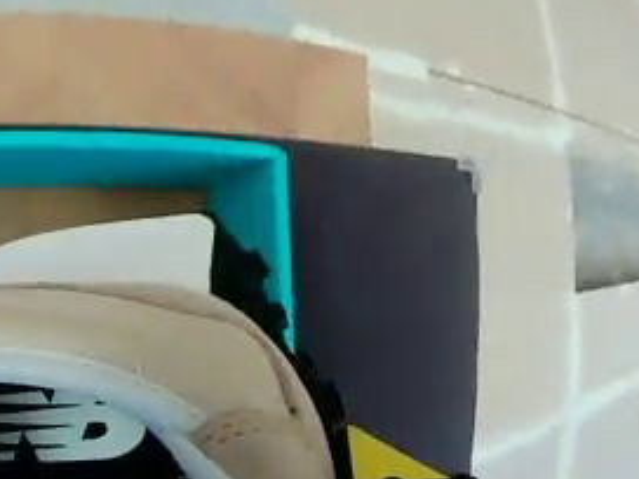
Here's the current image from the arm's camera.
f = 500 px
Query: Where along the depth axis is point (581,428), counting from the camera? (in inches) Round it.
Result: Approximately 80 inches.
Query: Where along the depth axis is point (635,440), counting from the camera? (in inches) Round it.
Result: Approximately 94 inches.
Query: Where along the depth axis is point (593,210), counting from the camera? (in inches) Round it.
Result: Approximately 83 inches.
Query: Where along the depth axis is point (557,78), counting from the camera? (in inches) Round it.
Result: Approximately 79 inches.
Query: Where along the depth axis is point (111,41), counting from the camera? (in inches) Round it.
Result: Approximately 41 inches.
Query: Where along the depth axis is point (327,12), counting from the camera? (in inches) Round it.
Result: Approximately 55 inches.
